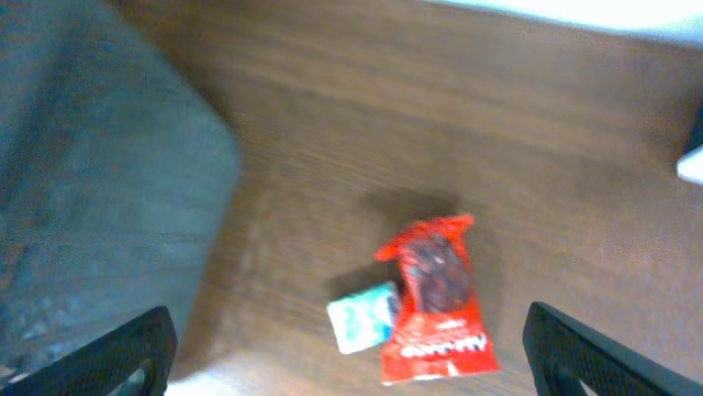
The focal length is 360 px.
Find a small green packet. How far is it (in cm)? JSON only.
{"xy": [363, 314], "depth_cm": 36.9}
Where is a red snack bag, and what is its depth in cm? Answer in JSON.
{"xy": [437, 347], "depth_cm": 33.7}
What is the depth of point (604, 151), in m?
0.374
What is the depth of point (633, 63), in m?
0.382
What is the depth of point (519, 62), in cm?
40.7
